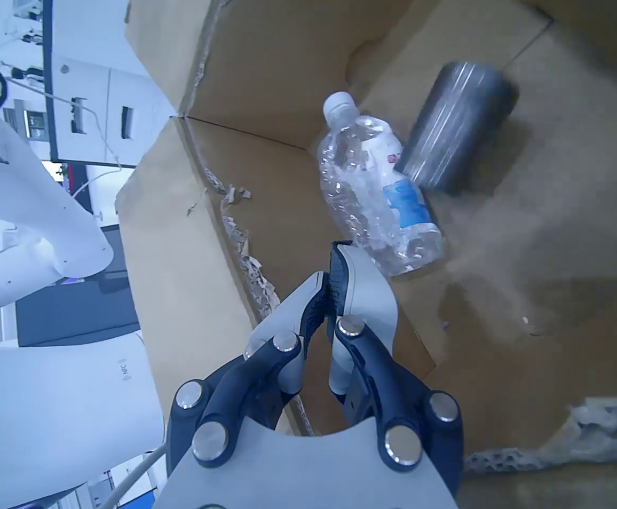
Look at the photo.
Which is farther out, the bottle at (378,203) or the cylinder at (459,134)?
the bottle
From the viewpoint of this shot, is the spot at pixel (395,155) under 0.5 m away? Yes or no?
yes
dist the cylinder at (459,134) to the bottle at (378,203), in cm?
8.6 cm
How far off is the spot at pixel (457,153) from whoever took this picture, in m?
0.169 m
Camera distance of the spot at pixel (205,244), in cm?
19.2 cm
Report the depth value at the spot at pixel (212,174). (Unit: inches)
8.4 in
